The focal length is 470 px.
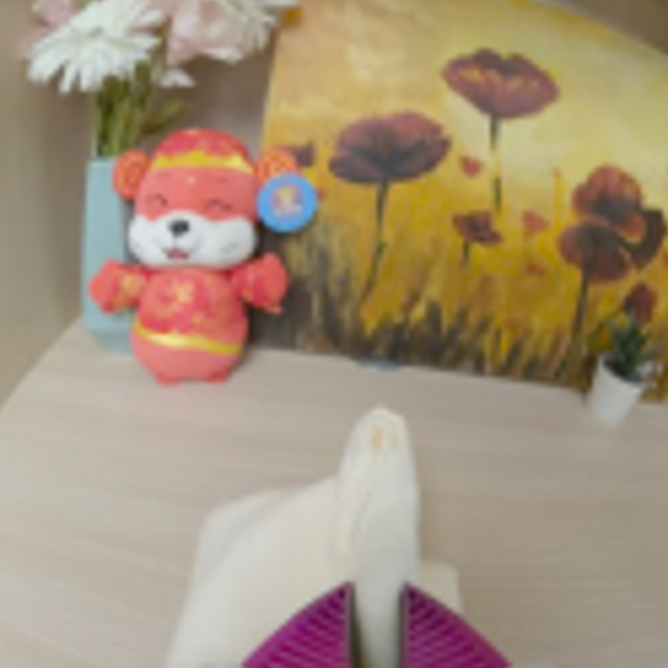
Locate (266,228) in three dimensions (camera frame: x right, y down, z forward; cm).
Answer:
(-6.3, -9.8, 42.7)

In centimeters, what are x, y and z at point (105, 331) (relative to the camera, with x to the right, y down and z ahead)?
(-22.1, -0.9, 41.9)

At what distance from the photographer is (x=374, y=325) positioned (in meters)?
0.454

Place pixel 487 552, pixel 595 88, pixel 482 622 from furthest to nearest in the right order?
pixel 595 88, pixel 487 552, pixel 482 622

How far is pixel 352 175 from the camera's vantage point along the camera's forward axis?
407 millimetres

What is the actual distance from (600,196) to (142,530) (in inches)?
18.84

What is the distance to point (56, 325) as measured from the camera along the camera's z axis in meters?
0.470

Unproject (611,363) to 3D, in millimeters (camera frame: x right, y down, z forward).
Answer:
(282, 22, 423)

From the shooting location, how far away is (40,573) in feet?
0.772

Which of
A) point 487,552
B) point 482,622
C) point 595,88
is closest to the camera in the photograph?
point 482,622

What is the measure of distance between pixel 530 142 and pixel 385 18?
175 millimetres

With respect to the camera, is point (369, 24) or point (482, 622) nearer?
point (482, 622)

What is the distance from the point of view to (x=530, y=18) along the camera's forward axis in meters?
0.333

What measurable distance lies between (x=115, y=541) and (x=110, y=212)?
27.1 cm

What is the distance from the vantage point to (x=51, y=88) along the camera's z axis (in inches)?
14.16

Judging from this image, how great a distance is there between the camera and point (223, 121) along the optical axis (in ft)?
1.435

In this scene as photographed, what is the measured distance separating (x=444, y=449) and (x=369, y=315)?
148mm

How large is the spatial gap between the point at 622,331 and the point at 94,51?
52.7cm

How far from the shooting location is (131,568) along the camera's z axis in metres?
0.254

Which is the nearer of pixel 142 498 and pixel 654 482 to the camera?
pixel 142 498

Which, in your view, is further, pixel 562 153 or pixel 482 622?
pixel 562 153

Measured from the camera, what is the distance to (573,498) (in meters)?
0.332

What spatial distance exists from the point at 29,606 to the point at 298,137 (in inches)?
16.59
